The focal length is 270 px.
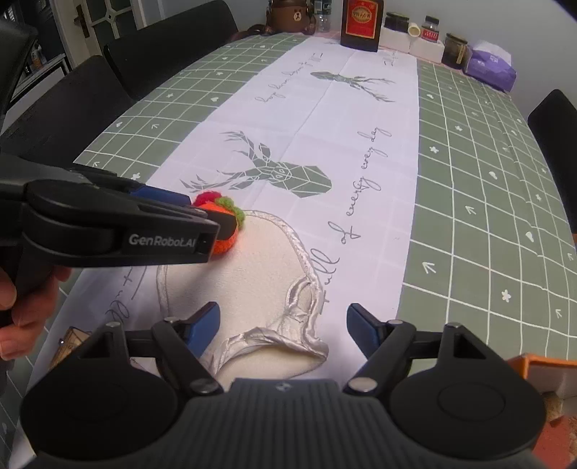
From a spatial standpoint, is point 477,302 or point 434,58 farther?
point 434,58

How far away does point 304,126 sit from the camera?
1.082ft

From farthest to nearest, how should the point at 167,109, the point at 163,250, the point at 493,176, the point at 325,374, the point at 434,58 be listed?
the point at 434,58 > the point at 167,109 > the point at 493,176 > the point at 325,374 > the point at 163,250

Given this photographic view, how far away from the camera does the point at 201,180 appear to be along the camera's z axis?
0.930ft

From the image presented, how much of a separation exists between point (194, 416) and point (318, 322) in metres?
0.166

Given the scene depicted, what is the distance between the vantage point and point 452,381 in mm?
50

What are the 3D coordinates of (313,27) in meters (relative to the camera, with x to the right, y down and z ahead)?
(0.078, -0.610, 0.583)

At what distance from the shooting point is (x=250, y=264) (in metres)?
0.220

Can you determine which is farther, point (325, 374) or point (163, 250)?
point (325, 374)

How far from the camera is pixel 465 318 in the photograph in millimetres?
194

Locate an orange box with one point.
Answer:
(540,371)

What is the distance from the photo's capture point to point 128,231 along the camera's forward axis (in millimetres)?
81

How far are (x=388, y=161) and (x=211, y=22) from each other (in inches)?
24.70

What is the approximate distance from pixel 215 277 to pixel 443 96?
0.522 metres

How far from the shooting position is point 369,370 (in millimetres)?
64

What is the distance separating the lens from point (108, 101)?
1.187 ft

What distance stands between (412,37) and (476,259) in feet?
2.089

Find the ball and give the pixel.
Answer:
(224,246)

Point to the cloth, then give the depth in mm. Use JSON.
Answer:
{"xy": [259, 281], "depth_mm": 213}

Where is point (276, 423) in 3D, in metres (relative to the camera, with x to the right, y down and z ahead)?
(-0.002, 0.034, 0.042)
